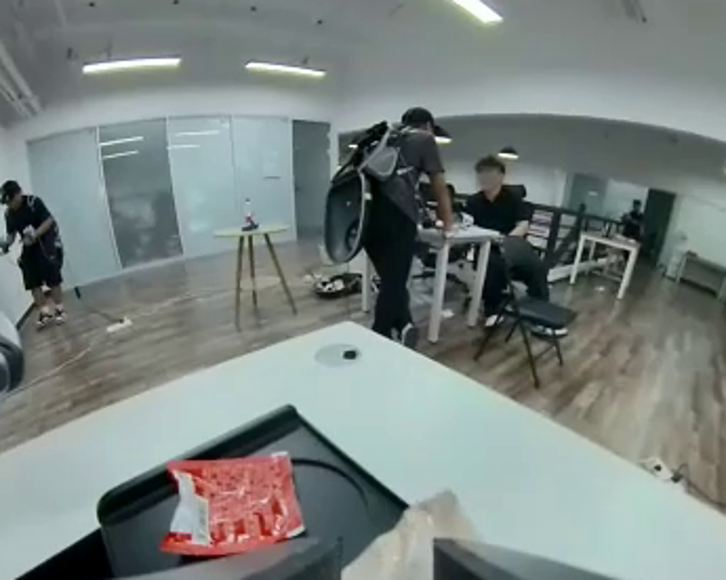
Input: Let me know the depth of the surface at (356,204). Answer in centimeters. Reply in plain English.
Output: The z-distance from the camera to the surface at (356,204) is 162.1 cm.
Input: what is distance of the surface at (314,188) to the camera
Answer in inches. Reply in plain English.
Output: The camera sees the surface at (314,188) at a depth of 247.5 in.
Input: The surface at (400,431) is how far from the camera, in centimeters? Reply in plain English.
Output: The depth of the surface at (400,431) is 28.8 cm.
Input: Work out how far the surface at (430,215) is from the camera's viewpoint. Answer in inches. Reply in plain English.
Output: In camera coordinates, the surface at (430,215) has a depth of 83.6 in.
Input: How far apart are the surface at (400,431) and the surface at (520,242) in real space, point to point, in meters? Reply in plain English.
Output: As the crow flies, the surface at (400,431) to the surface at (520,242) is 1.842 m.
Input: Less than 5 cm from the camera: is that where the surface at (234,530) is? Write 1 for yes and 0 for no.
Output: 0
